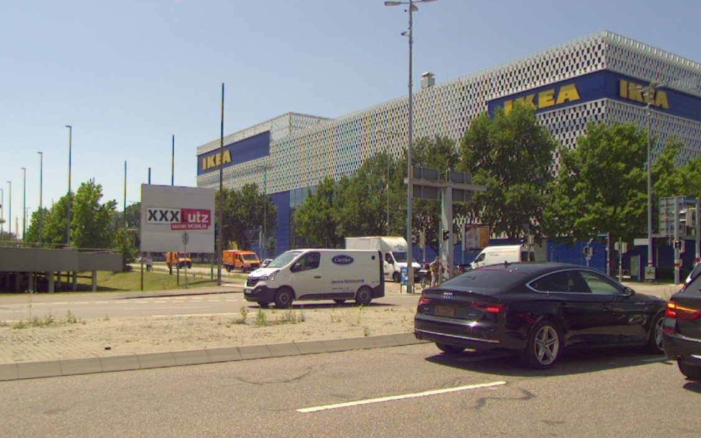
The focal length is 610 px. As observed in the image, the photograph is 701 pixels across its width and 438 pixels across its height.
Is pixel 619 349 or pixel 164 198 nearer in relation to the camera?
pixel 619 349

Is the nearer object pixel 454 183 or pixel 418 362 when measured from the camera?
pixel 418 362

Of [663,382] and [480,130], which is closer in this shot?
[663,382]

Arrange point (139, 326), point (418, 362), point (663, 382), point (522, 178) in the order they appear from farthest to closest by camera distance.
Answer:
point (522, 178) > point (139, 326) > point (418, 362) > point (663, 382)

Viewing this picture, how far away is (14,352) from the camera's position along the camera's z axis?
7.18 meters

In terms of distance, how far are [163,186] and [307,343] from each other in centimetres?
3209

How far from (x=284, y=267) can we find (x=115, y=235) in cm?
4416

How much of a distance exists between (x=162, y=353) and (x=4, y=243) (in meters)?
28.1

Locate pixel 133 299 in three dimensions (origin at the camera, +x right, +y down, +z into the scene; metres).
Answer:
(-7.82, 2.79, 21.17)

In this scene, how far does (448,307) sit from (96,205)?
70913 mm

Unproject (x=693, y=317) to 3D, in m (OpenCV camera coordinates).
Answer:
(3.62, 1.03, 7.05)

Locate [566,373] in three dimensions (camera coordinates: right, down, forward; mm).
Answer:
(2621, 1832, 7853)

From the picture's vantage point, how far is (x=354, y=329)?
34.3ft

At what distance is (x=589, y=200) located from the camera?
2465 inches

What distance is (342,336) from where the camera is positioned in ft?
32.5

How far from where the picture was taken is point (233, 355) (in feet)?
28.0

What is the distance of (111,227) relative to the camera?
2839 inches

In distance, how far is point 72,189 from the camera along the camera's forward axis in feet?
228

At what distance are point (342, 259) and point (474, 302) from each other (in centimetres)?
1310

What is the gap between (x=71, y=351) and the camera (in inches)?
291

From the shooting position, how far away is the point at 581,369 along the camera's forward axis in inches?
320

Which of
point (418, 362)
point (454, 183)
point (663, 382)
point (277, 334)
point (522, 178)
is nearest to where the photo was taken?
point (663, 382)

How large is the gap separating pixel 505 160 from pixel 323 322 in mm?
64650
